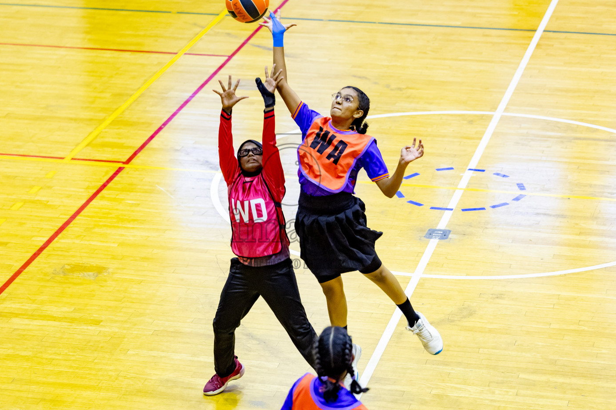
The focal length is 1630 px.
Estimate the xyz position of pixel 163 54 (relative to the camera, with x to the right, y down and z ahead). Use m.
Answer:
(-2.20, -2.29, 24.84)

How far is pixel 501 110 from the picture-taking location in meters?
20.5

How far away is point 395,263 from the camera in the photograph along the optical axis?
14.5m

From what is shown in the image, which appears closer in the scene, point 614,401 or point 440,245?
point 614,401

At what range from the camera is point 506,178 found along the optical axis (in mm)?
17324

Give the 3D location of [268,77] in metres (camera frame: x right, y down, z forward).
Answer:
(-0.25, -0.82, 10.52)

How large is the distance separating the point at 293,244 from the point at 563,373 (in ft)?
14.5

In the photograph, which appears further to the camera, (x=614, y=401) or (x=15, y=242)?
(x=15, y=242)

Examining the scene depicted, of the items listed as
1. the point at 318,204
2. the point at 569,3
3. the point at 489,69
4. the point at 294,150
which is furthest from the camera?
the point at 569,3

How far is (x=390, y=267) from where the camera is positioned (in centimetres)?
1436

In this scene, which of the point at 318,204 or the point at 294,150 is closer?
the point at 318,204

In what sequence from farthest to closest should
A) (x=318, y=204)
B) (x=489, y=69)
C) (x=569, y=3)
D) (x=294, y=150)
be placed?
(x=569, y=3)
(x=489, y=69)
(x=294, y=150)
(x=318, y=204)

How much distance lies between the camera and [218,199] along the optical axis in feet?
55.7

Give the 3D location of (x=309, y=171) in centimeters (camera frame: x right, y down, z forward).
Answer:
(1, -21, 1021)

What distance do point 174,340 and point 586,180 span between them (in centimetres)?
615

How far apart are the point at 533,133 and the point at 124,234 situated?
225 inches

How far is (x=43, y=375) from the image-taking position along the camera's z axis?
11789mm

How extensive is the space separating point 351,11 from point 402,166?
1866cm

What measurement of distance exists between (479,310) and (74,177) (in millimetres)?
6348

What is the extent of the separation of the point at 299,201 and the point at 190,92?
38.6ft

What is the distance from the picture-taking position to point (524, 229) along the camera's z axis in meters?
15.4

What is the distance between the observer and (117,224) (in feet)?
52.7

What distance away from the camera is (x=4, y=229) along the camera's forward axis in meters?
16.0
